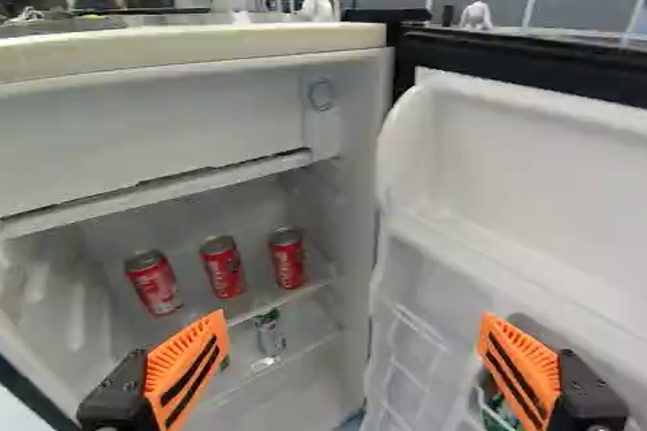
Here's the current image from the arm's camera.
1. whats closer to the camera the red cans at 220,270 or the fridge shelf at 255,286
red cans
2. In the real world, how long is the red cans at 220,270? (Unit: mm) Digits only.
111
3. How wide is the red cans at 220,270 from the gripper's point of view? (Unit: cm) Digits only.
5.4
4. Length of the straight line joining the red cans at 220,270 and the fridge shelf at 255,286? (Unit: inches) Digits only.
4.0
